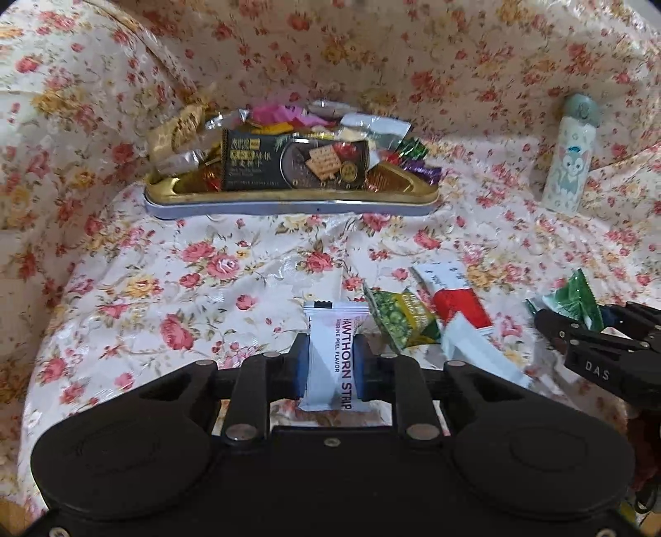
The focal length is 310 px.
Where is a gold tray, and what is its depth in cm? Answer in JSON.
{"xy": [388, 183], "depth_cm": 29.1}
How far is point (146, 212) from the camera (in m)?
0.26
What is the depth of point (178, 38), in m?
0.27
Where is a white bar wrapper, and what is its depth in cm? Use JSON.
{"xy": [331, 385], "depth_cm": 13.2}
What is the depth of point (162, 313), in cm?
19.2
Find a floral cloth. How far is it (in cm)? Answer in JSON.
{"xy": [115, 295], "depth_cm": 19.9}
